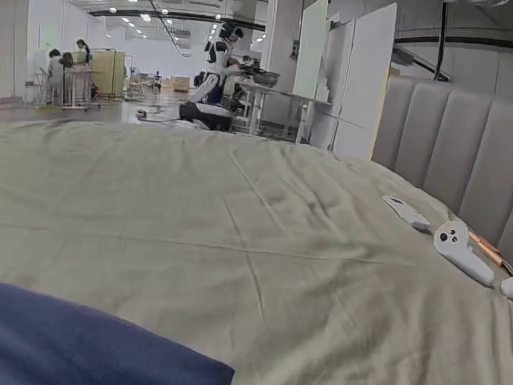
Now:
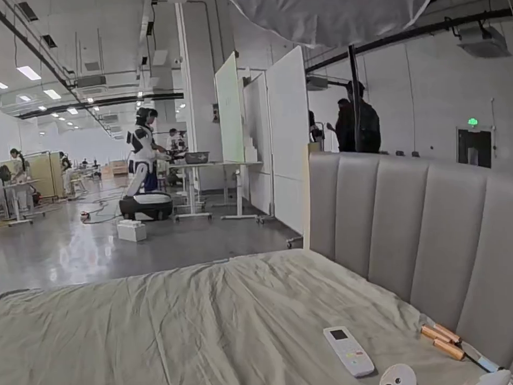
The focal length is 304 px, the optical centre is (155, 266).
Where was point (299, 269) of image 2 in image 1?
[360, 166]
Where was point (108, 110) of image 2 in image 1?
[182, 25]
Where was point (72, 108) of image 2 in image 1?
[145, 15]
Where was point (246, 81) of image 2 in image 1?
[333, 24]
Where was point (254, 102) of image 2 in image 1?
[337, 46]
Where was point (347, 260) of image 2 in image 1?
[405, 172]
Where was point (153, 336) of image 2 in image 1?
[227, 155]
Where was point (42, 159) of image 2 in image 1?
[106, 56]
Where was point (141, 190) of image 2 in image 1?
[204, 100]
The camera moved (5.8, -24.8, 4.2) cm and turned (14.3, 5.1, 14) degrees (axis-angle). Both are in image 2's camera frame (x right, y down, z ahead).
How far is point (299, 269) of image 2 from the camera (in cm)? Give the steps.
Same point in image 1: (360, 166)
Lens distortion: too large to triangulate
Depth by eye ≈ 85.7 cm
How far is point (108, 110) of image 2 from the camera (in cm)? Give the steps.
Same point in image 1: (182, 25)
Lens distortion: too large to triangulate
Depth by eye ≈ 640.9 cm
